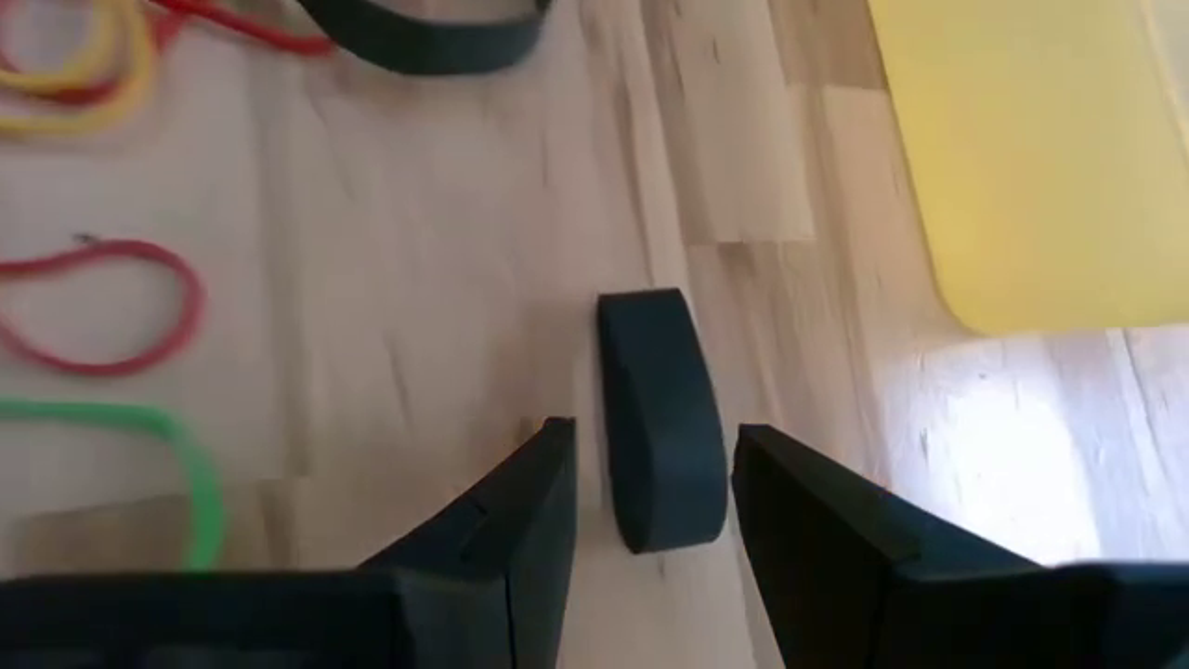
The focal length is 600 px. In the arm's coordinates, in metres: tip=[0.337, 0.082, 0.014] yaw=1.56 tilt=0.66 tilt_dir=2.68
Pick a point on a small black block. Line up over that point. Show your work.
Small black block: at (662, 446)
Where the gripper would land: (643, 440)
Offset right in the image ≈ 0.003 m
Offset up in the image ≈ -0.001 m
Image right, in the arm's axes = (cos(yaw), sin(yaw)) = (cos(1.56), sin(1.56)) = (0.011, 1.000)
Image up, in the arm's axes = (-sin(yaw), cos(yaw)) = (-1.000, 0.011)
Move = offset right × image right + offset up × image up = 0.003 × (0.011, 1.000) + (-0.001) × (-1.000, 0.011) = (0.001, 0.003) m
Target = tip + move = (0.337, 0.082) + (0.001, 0.003) = (0.338, 0.085) m
Distance to move = √(0.001² + 0.003²) = 0.003 m
Lined up before moving (within 0.02 m)? 0.003 < 0.02, so yes
